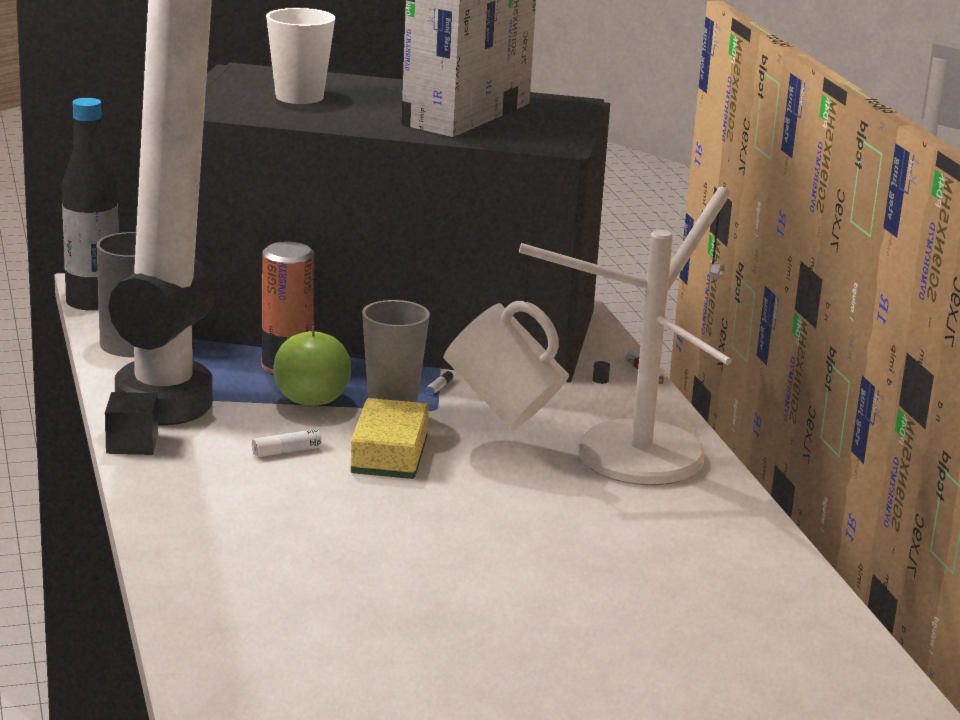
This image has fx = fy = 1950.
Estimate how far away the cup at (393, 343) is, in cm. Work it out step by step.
Actual size ≈ 10.2 cm
Opposite edges: (388, 399), (397, 300)
Size in the image = √((397 - 388)² + (399 - 300)²) = 99 px
Depth = focal length × actual size / size in the image = 1950 × 10.2 / 99 = 200.9 cm
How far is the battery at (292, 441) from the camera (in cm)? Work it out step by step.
Actual size ≈ 6.7 cm
Opposite edges: (252, 448), (320, 438)
Size in the image = √((320 - 252)² + (448 - 438)²) = 69 px
Depth = focal length × actual size / size in the image = 1950 × 6.7 / 69 = 189.3 cm
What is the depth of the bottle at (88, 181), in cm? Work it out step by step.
Actual size ≈ 23.7 cm
Opposite edges: (87, 98), (92, 310)
Size in the image = √((92 - 87)² + (310 - 98)²) = 212 px
Depth = focal length × actual size / size in the image = 1950 × 23.7 / 212 = 218.0 cm
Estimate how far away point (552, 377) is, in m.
1.84
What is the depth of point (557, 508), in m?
1.80
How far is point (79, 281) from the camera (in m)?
2.15
